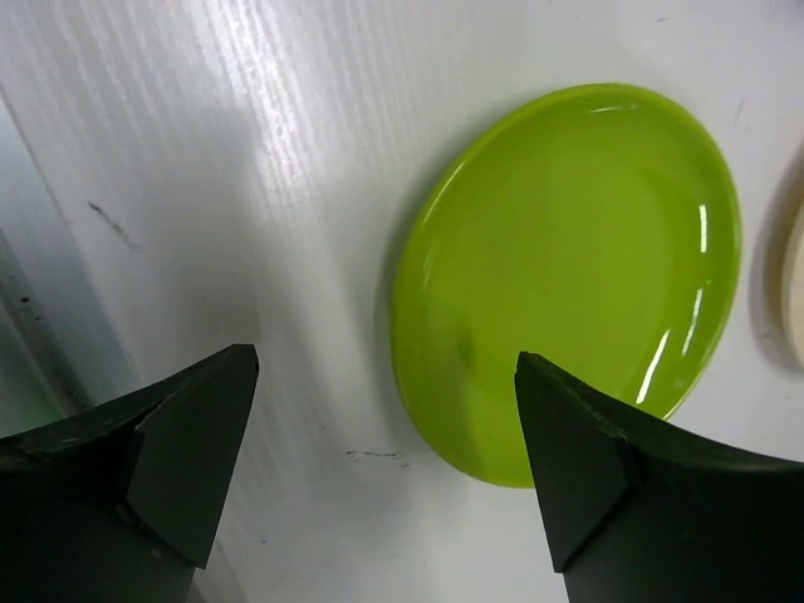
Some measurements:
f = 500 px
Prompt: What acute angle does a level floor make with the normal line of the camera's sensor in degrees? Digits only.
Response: 64

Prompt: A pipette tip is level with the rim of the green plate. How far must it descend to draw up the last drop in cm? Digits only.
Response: 1.3

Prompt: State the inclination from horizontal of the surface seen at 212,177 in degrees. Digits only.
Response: 0

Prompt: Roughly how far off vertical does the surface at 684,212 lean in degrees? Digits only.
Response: 71

